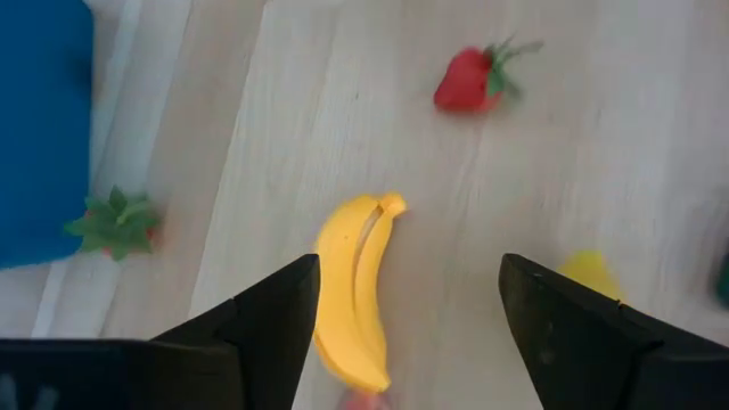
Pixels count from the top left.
> Pulling a string tight with the strawberry at (474, 85) as the anchor and the banana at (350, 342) as the far end, which way does it stretch in the image, left or right?
left
> Which thirds line could the strawberry at (474, 85) reach without crossing the centre of the frame: right or left?
right
> Ranking the objects by how close they appear to the image's bottom edge, closest first, does the banana rank above the strawberry at (474, 85)?
yes
